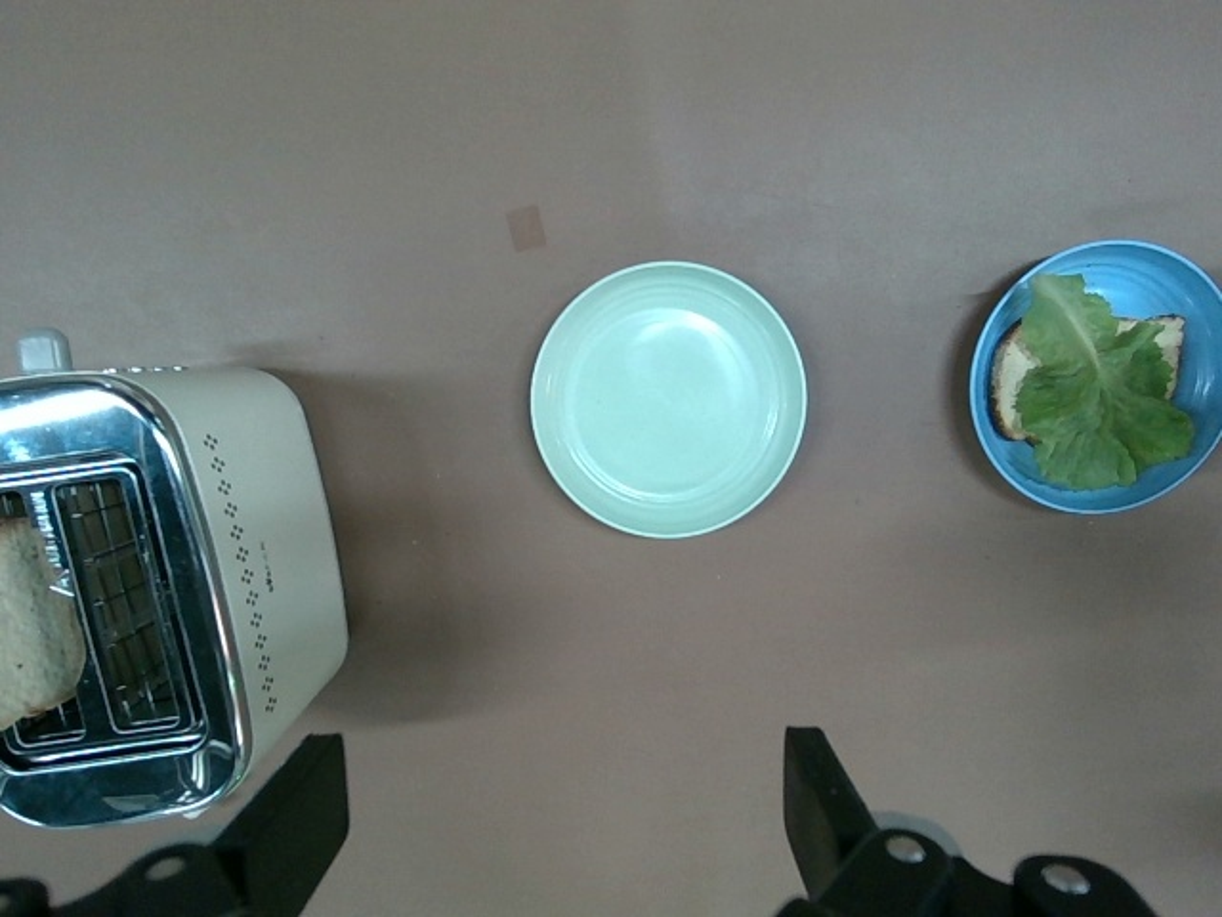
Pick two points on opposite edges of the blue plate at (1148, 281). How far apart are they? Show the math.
Actual span ~ 19.7 cm
Edges: (1095, 243), (1095, 512)
Span in pixels = 512 - 243 = 269 px
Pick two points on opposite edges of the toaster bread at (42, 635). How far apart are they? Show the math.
Actual span ~ 9.4 cm
Edges: (42, 537), (42, 711)
Span in pixels = 711 - 537 = 174 px
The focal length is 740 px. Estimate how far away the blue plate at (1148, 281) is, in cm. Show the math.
Depth = focal length * actual span / span in pixels = 740 * 19.7 / 269 = 54.2 cm
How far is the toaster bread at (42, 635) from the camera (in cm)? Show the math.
Depth = focal length * actual span / span in pixels = 740 * 9.4 / 174 = 40.0 cm
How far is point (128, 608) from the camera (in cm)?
40.0
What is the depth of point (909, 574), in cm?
57.8
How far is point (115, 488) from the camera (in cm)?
38.4
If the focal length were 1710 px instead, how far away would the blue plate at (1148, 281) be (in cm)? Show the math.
Depth = focal length * actual span / span in pixels = 1710 * 19.7 / 269 = 125.2 cm
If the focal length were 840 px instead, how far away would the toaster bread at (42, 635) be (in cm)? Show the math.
Depth = focal length * actual span / span in pixels = 840 * 9.4 / 174 = 45.4 cm
